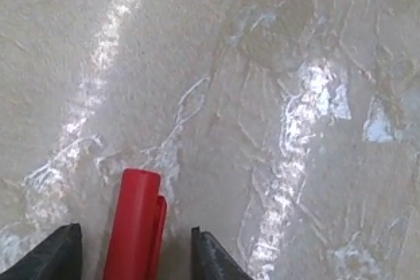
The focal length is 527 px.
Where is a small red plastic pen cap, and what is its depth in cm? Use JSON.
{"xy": [131, 261], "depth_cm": 14.4}
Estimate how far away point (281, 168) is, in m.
0.157
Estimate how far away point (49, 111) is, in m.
0.155
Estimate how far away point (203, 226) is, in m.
0.154
